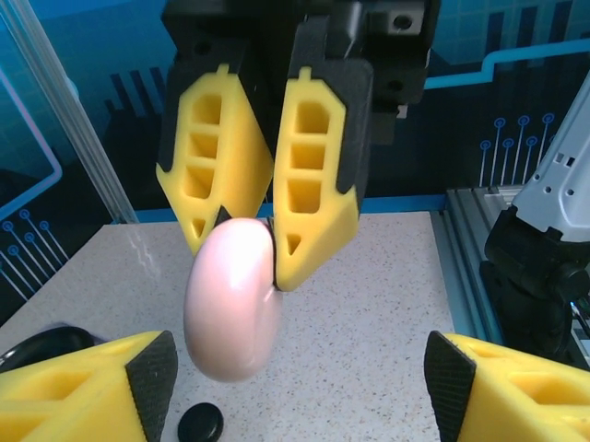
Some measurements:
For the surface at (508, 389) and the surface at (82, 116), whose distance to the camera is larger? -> I think the surface at (82, 116).
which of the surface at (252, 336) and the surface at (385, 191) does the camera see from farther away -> The surface at (385, 191) is the more distant one.
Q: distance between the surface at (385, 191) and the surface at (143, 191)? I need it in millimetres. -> The distance is about 546 mm.
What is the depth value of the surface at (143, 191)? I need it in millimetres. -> About 832 mm from the camera.
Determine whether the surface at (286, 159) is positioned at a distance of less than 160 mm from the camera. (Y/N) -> Y
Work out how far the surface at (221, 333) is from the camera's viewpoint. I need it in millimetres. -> The camera is 88 mm from the surface at (221, 333).
